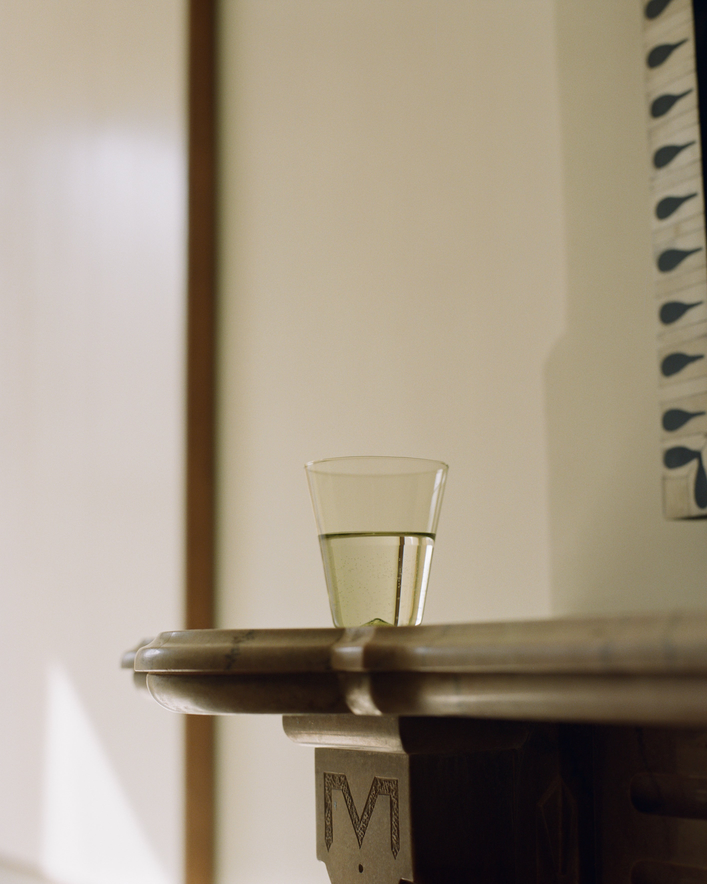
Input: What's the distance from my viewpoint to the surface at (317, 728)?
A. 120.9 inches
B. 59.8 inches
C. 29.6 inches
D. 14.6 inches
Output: C
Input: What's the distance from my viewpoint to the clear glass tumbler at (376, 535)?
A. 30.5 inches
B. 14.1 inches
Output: A
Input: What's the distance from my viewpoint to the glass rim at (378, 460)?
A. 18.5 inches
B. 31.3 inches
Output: B
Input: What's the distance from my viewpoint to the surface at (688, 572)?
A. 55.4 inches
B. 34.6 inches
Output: B
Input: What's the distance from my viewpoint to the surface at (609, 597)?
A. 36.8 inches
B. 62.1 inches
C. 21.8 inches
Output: A
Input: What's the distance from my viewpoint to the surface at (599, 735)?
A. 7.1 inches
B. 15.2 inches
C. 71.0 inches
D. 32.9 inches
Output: D
